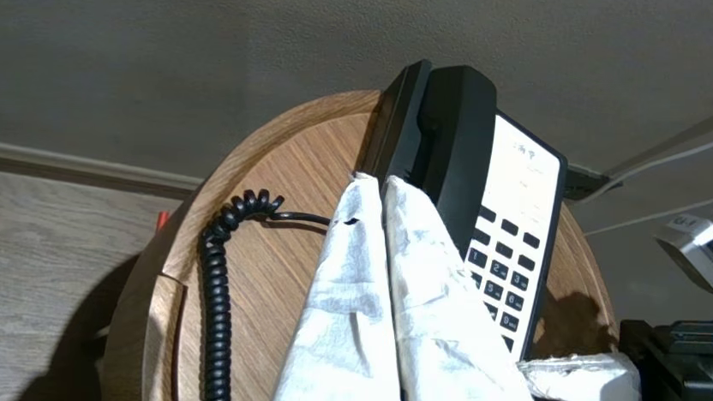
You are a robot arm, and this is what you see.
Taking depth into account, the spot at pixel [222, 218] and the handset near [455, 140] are 15.3 cm apart.
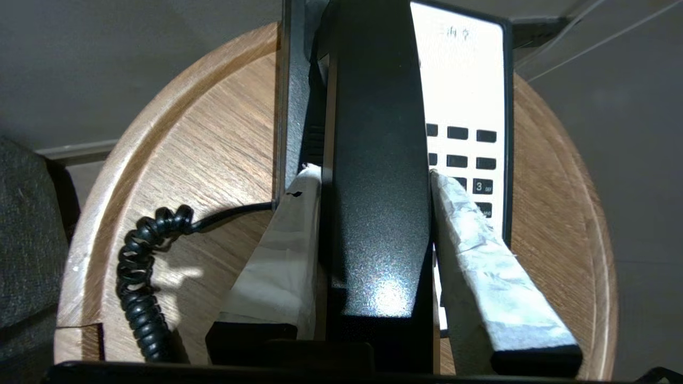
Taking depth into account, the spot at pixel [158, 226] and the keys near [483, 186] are 20.1 cm apart.
